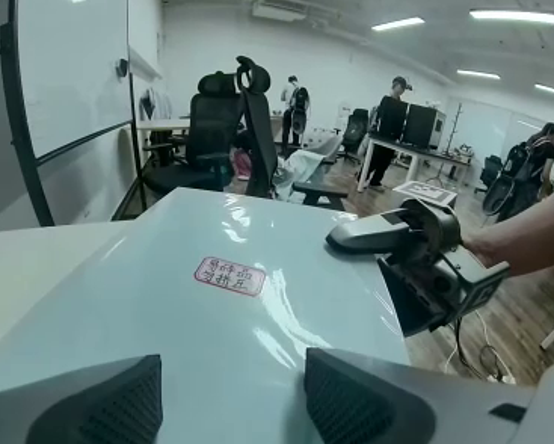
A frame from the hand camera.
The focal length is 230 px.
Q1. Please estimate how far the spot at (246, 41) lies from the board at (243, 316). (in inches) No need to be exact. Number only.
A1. 199

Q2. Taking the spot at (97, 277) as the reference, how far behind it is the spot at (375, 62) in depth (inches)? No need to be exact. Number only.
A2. 178

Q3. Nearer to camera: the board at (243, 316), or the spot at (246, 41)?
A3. board at (243, 316)

